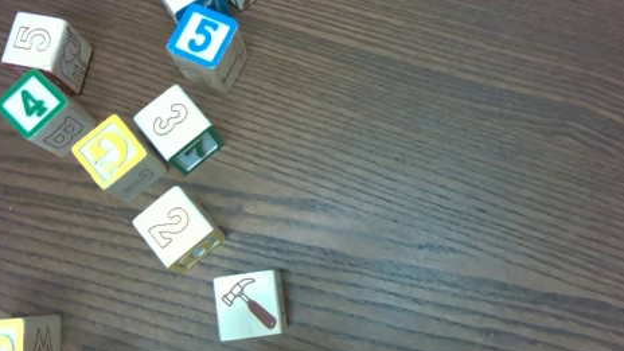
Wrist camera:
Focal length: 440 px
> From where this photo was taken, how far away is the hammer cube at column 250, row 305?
about 20.7 cm
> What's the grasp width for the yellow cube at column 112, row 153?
about 4.0 cm
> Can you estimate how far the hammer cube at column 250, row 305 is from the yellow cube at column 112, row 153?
about 10.5 cm
